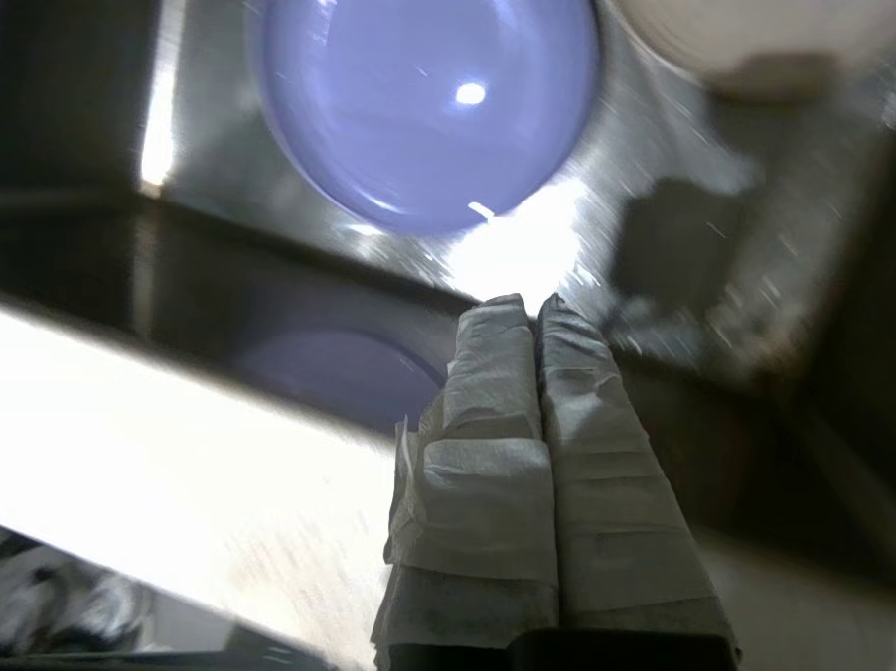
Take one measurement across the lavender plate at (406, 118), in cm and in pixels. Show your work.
Real size: about 18.8 cm
Edge pixels: (269, 118), (587, 118)
Size in pixels = 587 - 269 = 318 px
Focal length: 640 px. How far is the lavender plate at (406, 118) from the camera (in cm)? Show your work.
Distance from the camera = focal length * real size / size in pixels = 640 * 18.8 / 318 = 37.8 cm
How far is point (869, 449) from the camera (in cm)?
29.7
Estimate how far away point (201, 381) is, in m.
0.24
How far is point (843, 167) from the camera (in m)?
0.38
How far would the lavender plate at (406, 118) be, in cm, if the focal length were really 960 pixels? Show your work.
Distance from the camera = focal length * real size / size in pixels = 960 * 18.8 / 318 = 56.8 cm
